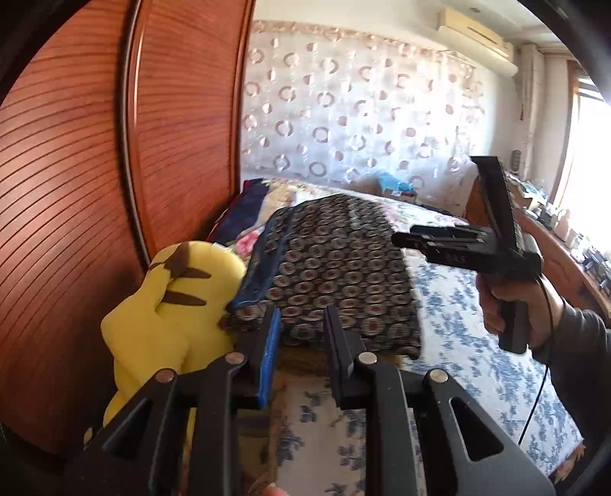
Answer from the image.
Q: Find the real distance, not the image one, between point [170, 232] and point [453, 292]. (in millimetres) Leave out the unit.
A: 757
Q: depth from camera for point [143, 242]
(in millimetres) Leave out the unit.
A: 527
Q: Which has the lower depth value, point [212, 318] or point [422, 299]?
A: point [422, 299]
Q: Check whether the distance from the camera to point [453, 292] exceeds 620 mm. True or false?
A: false
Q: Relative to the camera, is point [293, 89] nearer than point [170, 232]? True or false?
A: false
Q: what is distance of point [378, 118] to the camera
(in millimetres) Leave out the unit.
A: 1675
